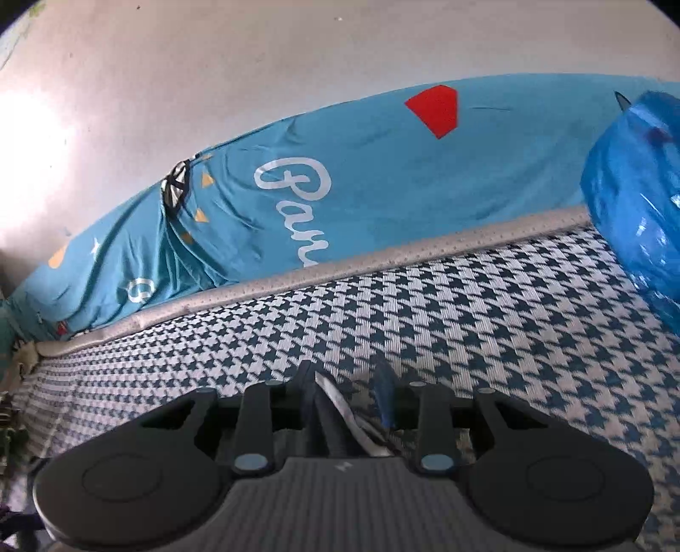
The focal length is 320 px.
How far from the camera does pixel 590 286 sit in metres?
0.215

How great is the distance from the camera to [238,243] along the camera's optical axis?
1.196ft

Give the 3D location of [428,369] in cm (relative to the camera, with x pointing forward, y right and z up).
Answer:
(22.2, 6.2, -5.5)

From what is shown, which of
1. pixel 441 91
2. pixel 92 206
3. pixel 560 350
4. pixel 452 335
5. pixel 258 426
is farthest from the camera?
pixel 92 206

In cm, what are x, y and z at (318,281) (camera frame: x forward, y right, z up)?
(34.5, -2.7, 1.4)

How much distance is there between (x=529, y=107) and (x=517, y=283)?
20.9cm

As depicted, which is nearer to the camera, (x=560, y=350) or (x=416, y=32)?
(x=560, y=350)

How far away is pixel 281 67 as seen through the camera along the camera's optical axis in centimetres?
33.0

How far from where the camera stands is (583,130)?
10.15 inches

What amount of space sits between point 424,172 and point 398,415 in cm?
28.4

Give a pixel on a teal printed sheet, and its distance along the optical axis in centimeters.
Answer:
(382,182), 31.9 centimeters

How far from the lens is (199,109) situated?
1.181 ft

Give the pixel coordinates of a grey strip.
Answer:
(344, 415)

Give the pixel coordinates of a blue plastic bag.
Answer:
(637,191)

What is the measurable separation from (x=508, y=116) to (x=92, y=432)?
0.620m

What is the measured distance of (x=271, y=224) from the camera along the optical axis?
13.91 inches

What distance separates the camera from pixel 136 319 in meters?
0.420

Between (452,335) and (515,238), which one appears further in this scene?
(515,238)

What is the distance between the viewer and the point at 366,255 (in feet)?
1.119

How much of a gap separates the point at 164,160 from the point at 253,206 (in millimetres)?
209
